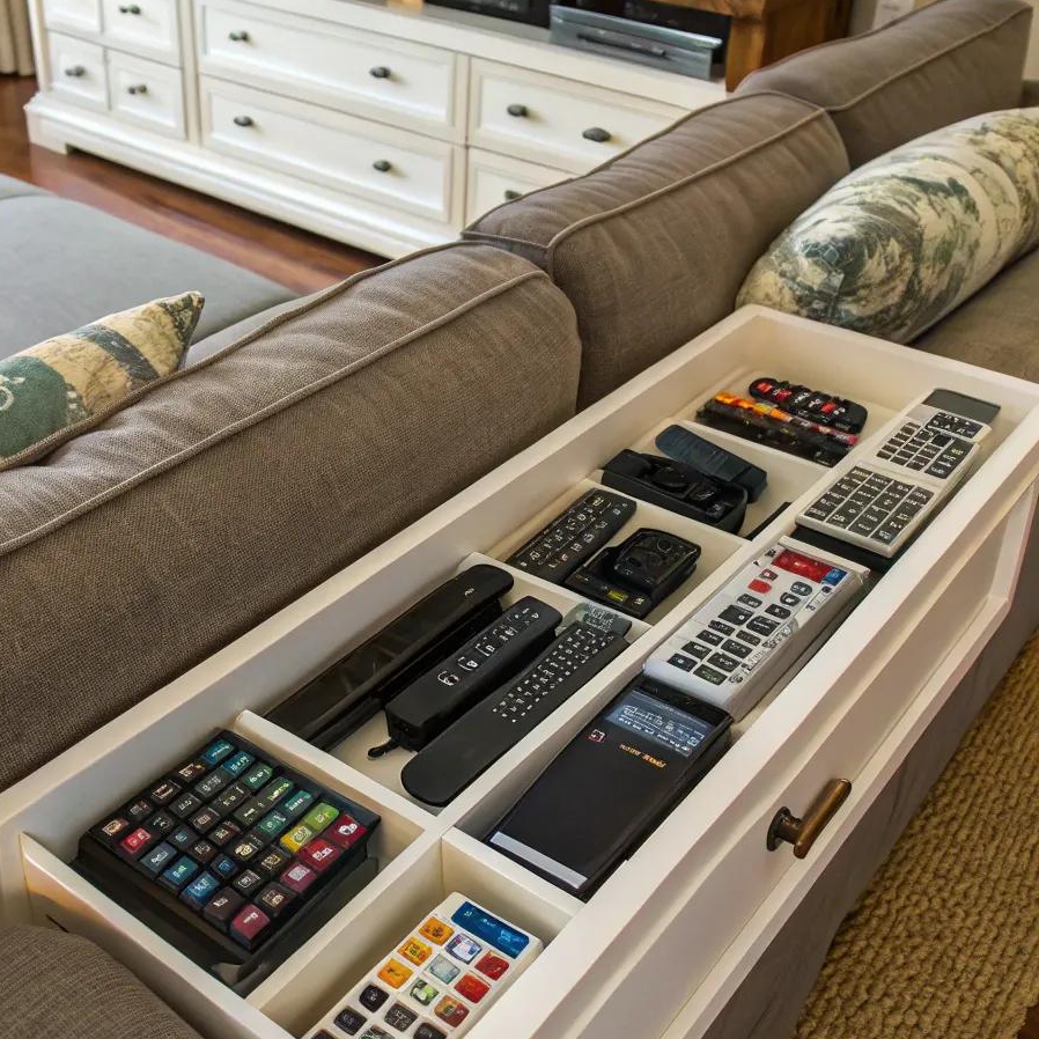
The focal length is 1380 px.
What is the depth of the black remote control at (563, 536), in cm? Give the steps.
Edge pixels: (529, 574), (621, 495)
True size parallel to the image plane ≈ 10.0 cm
Size in pixels = √((621 - 529)² + (574 - 495)²) = 121 px
Depth = focal length × true size / size in pixels = 1380 × 10.0 / 121 = 114.0 cm
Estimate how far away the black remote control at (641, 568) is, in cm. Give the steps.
Edge pixels: (566, 584), (699, 547)
True size parallel to the image plane ≈ 10.9 cm
Size in pixels = √((699 - 566)² + (584 - 547)²) = 138 px
Depth = focal length × true size / size in pixels = 1380 × 10.9 / 138 = 109.0 cm
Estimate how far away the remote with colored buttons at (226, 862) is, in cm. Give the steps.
Edge pixels: (144, 788), (325, 923)
True size parallel to the image plane ≈ 13.0 cm
Size in pixels = √((325 - 144)² + (923 - 788)²) = 226 px
Depth = focal length × true size / size in pixels = 1380 × 13.0 / 226 = 79.4 cm
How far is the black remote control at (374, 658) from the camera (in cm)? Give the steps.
Edge pixels: (291, 733), (510, 575)
True size parallel to the image plane ≈ 19.1 cm
Size in pixels = √((510 - 291)² + (733 - 575)²) = 270 px
Depth = focal length × true size / size in pixels = 1380 × 19.1 / 270 = 97.6 cm
